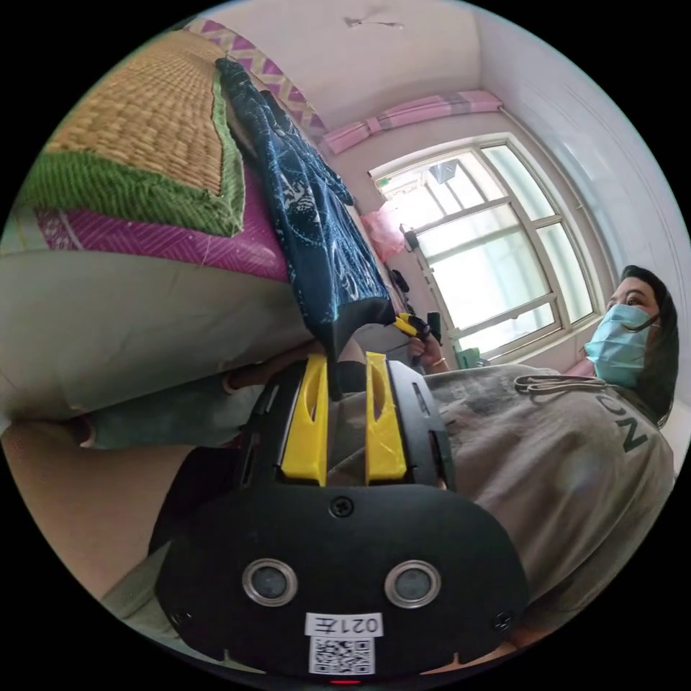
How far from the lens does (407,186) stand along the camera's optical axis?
1979 mm

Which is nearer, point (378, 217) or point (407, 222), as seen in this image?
point (378, 217)

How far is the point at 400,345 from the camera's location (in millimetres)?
2148

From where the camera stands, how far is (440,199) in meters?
1.932

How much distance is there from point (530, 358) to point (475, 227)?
167.3 centimetres

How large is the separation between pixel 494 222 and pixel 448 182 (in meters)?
0.785

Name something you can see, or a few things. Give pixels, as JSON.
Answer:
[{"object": "blue patterned long sleeve", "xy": [309, 217]}, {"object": "window", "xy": [497, 237]}, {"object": "grey shirt", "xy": [561, 461]}]

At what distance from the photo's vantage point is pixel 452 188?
186.7 centimetres

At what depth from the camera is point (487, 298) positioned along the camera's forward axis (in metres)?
2.005

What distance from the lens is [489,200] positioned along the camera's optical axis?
172.8 cm

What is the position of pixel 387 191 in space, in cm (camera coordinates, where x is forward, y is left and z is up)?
(203.6, -49.7, 200.1)

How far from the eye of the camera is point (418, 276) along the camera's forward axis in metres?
2.031

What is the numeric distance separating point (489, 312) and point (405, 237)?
1310mm

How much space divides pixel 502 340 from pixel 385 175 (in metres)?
2.499

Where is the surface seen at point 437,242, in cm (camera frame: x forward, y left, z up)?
(206.0, -106.8, 129.6)

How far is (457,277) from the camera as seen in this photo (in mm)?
2087
